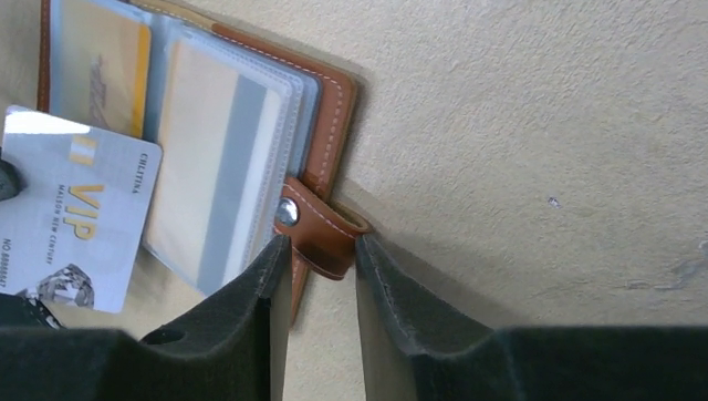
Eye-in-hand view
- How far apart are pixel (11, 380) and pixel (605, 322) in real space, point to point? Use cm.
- Approximately 13.5 centimetres
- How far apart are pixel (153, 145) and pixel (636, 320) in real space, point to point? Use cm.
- Approximately 16.4 centimetres
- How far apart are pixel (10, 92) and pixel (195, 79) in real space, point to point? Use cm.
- Approximately 15.1 centimetres
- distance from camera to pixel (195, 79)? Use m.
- Approximately 0.160 metres
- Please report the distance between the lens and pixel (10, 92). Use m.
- Approximately 0.241 metres
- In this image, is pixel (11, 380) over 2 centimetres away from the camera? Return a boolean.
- True
